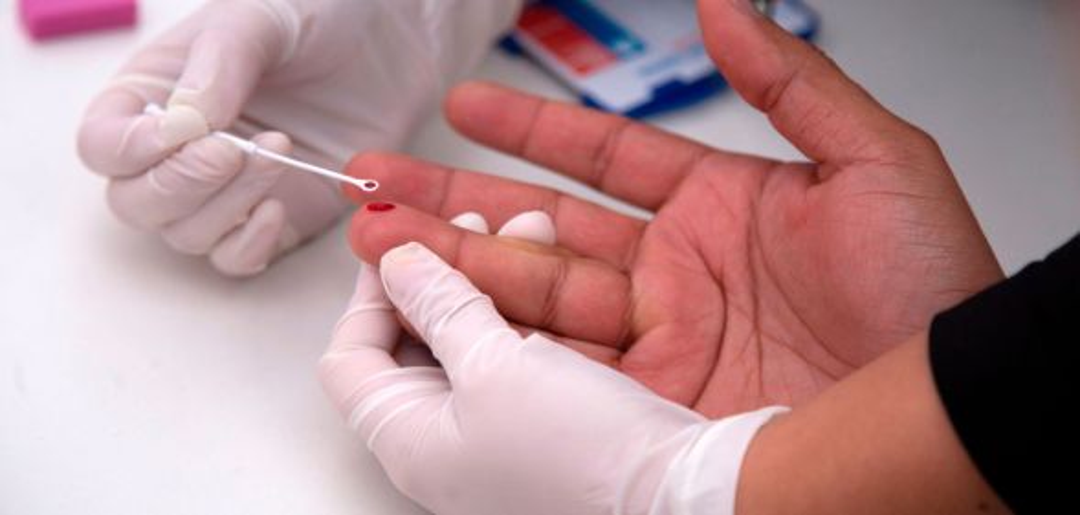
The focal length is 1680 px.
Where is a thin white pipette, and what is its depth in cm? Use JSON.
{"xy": [279, 156], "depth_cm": 43.7}
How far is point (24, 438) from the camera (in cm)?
41.8
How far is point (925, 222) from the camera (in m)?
0.40
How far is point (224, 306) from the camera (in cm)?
45.6
